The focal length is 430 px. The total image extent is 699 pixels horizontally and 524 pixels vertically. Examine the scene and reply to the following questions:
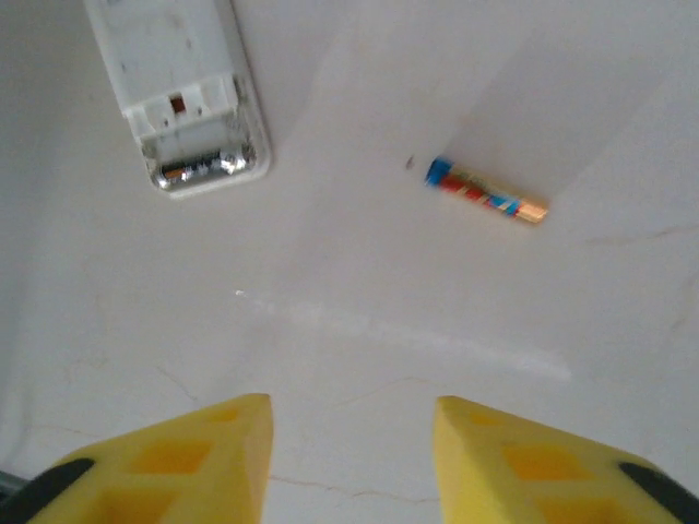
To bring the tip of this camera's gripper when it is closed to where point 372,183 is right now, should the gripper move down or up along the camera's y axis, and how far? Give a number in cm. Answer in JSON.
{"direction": "up", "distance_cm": 6.4}

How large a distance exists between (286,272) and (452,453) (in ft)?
0.393

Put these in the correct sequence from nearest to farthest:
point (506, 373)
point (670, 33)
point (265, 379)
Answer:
point (670, 33) < point (506, 373) < point (265, 379)

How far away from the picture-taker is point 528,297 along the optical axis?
163 millimetres

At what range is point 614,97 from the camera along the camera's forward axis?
13.7cm

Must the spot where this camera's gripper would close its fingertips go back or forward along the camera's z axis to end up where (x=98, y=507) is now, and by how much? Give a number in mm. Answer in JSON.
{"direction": "back", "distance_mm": 37}

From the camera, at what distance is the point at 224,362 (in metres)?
0.208

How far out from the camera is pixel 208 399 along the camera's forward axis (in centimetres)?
21.7

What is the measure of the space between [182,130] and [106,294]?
10.1 cm

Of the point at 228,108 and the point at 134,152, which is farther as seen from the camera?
the point at 134,152

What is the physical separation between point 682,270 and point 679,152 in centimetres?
4.0

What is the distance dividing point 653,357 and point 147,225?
21.5 centimetres

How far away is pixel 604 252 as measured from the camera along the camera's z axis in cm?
15.1

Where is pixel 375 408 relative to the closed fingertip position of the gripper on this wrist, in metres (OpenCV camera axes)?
(0.011, 0.033, 0.100)

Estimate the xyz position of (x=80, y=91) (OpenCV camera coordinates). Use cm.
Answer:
(-11.6, -7.4, 18.5)

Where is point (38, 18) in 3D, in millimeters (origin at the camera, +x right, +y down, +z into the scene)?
(-130, -103, 180)

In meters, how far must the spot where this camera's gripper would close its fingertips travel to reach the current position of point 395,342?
0.090

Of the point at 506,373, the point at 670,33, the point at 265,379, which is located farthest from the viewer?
the point at 265,379

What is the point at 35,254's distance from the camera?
21.9 cm

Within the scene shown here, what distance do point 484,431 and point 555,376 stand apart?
113 millimetres

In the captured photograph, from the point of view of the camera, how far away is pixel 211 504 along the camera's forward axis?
5.7 centimetres

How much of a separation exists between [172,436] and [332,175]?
118mm

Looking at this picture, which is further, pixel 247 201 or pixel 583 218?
pixel 247 201

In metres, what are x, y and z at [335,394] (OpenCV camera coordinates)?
(-0.005, 0.061, 0.197)

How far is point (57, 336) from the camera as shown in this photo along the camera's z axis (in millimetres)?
232

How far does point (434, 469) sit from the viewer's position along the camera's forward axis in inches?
7.71

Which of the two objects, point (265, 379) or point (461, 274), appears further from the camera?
point (265, 379)
